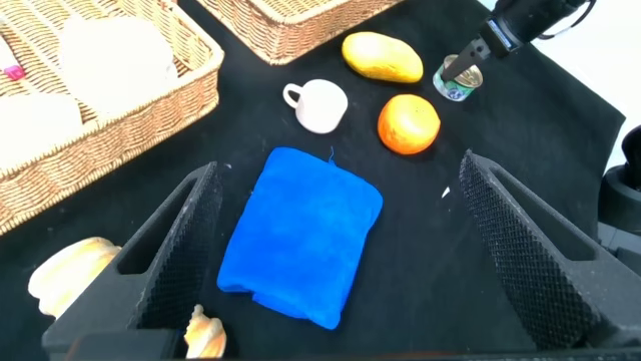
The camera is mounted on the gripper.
Along the camera axes (x right, y down, z forward), how far is the ridged beige bread roll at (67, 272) from the camera in each direction? Give signed values in cm.
(-17.3, 6.5, 22.5)
